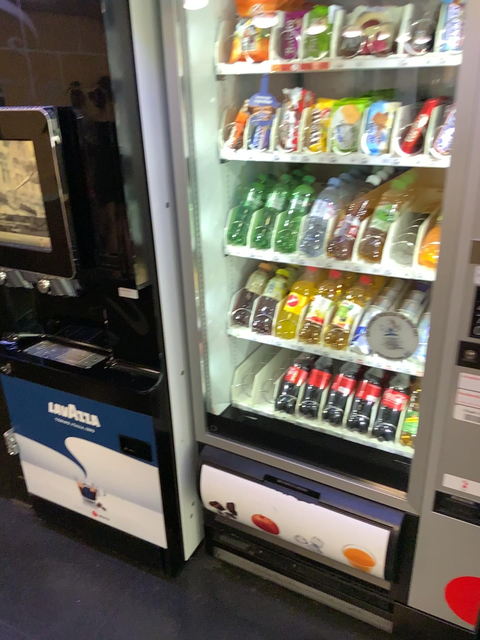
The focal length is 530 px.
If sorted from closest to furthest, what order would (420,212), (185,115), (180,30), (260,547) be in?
1. (180,30)
2. (185,115)
3. (420,212)
4. (260,547)

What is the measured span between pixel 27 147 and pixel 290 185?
2.40 feet

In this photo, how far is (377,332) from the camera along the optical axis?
1375 millimetres

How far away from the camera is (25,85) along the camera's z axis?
4.35 ft

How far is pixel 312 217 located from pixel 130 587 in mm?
1358

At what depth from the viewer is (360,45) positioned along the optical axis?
4.00 feet

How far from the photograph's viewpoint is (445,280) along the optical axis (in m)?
1.13

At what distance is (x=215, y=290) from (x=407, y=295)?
572mm

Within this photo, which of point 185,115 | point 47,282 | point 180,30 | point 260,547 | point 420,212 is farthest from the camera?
point 260,547

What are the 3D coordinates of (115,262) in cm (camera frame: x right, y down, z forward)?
(-32, -13, 139)

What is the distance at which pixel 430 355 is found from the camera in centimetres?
121

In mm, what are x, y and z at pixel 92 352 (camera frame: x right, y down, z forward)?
(-469, 127, 1703)

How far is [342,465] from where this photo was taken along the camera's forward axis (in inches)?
58.6

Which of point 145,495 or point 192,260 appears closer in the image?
point 192,260

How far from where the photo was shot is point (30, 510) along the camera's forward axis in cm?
213

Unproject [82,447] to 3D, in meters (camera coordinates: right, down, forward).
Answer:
(-0.52, 0.45, 1.77)

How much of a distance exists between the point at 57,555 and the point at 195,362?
0.95 metres

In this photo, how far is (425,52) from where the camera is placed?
3.84 feet

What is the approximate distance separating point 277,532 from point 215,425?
1.20 feet

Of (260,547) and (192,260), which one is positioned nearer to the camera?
(192,260)

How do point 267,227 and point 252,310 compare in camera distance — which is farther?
point 252,310

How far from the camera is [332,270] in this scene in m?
1.59

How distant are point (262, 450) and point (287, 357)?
44 cm
